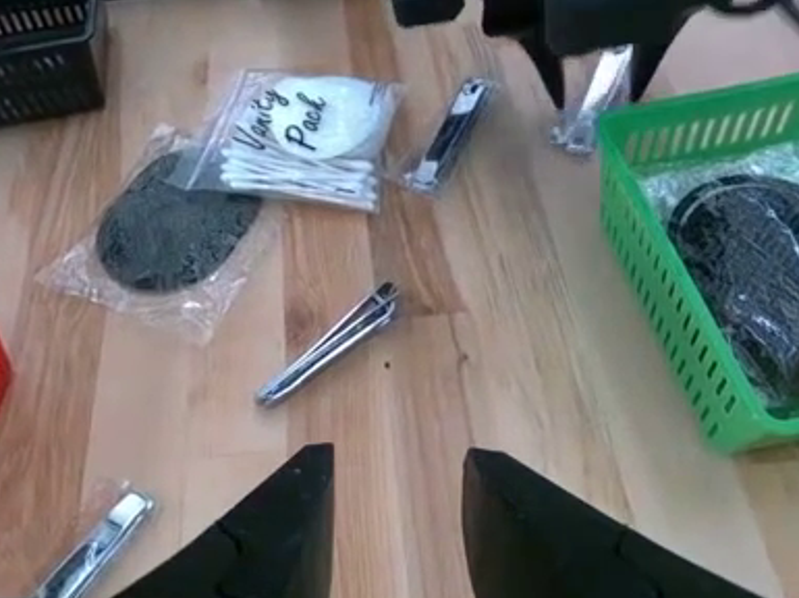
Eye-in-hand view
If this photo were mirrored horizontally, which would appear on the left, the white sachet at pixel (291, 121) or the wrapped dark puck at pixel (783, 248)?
the wrapped dark puck
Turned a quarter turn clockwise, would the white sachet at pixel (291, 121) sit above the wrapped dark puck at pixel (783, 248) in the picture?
yes
